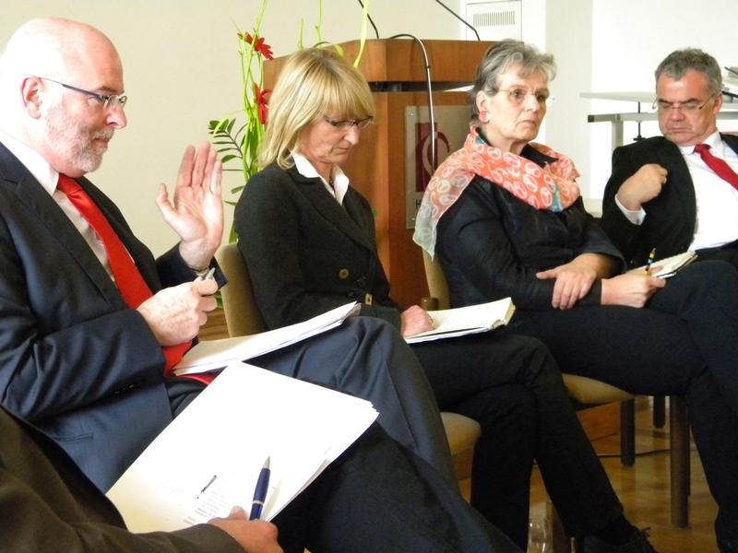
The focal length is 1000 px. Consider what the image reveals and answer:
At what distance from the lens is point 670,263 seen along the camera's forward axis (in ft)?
8.81

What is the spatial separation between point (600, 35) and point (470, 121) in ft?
10.9

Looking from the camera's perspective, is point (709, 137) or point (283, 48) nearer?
point (709, 137)

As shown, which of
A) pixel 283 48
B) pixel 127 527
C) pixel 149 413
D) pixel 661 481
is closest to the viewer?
pixel 127 527

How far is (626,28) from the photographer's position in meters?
5.83

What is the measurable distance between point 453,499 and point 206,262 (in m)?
0.78

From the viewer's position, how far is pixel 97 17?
407 cm

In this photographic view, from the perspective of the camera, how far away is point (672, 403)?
8.53 feet

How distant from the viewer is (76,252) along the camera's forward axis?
1652 millimetres

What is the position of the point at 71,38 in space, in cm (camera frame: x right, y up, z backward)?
(-52, 42, -176)

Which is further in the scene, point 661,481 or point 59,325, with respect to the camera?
point 661,481

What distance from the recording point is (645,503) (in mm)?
2729

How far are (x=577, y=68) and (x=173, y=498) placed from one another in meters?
5.05

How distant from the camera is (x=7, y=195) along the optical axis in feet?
5.33

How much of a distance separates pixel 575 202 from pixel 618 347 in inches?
21.7

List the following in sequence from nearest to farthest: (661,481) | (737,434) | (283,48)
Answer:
(737,434) → (661,481) → (283,48)

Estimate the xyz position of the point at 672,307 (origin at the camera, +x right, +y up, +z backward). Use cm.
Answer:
(76, -8, -251)

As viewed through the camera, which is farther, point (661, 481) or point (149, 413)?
point (661, 481)

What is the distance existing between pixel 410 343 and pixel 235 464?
2.81ft

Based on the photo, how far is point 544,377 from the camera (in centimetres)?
220

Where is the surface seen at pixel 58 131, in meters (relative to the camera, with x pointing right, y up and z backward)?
(-0.54, 0.25, -1.74)

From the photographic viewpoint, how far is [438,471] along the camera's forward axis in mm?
1562

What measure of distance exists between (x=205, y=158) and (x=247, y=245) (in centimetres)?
26
